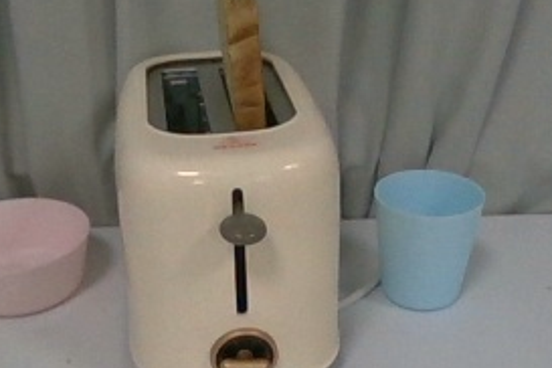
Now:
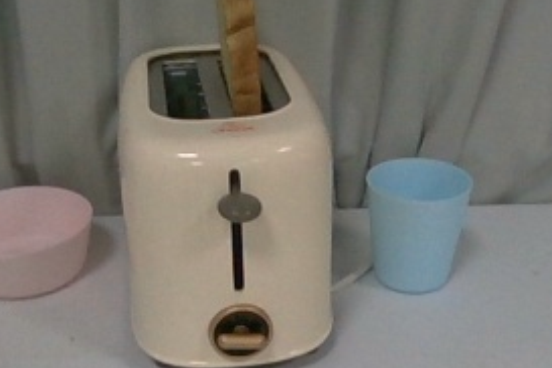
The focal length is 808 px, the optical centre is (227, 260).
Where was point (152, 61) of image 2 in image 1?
[151, 70]
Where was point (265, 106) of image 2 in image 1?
[270, 119]
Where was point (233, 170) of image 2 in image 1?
[236, 189]
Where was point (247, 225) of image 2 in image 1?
[251, 247]
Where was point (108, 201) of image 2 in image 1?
[105, 211]
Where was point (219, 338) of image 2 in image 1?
[221, 363]
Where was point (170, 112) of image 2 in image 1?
[170, 125]
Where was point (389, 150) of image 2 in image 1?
[397, 159]
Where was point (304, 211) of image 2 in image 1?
[310, 230]
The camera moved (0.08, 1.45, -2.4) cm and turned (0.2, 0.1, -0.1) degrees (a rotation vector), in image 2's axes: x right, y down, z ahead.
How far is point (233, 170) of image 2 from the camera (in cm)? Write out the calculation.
Match in image 1: (236, 189)
Lens distortion: small
With the camera's turn undone = (236, 189) rotated by (-0.2, -0.1, 0.1) degrees = (235, 192)
Shift in y = 192 − 170 = 22 px
Pixels from centre = 192 − 260 = -68 px
Depth = (focal length × move down − pixels from centre × move ahead) / shift = (808 × 1.45 − (-68) × (-2.4)) / 22 = (1171.6 − 163.2) / 22 = 1008.4 / 22 = 45.8 cm
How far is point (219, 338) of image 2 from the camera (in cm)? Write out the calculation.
Match in image 1: (221, 363)
Lens distortion: small
With the camera's turn undone = (221, 363) rotated by (-0.2, -0.1, 0.1) degrees = (219, 366)
Shift in y = 366 − 338 = 28 px
Pixels from centre = 366 − 260 = 106 px
Depth = (focal length × move down − pixels from centre × move ahead) / shift = (808 × 1.45 − 106 × (-2.4)) / 28 = (1171.6 − (-254.4)) / 28 = 1426 / 28 = 50.9 cm
